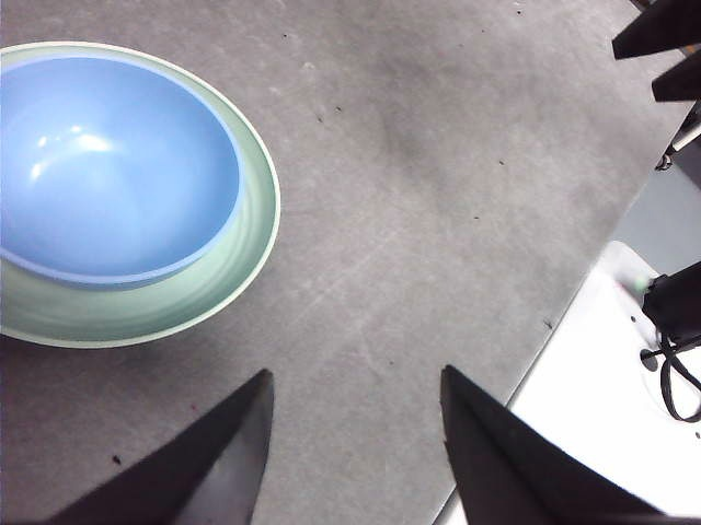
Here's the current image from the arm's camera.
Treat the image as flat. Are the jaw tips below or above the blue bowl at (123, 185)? Below
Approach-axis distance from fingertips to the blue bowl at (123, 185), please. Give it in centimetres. 19.1 cm
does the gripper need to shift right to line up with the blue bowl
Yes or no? No
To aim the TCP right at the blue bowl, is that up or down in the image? Up
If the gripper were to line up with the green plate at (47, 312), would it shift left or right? Left
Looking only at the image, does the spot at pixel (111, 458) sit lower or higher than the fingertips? Lower
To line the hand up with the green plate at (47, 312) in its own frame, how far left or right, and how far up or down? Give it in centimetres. 14.6 cm to the left, 3.2 cm down
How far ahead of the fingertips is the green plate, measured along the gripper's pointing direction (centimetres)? 10.5 cm
